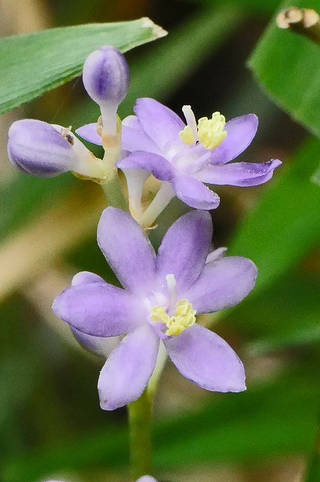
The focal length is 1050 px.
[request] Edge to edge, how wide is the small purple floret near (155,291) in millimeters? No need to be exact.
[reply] 11
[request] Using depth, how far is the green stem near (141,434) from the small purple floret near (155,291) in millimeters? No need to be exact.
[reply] 10
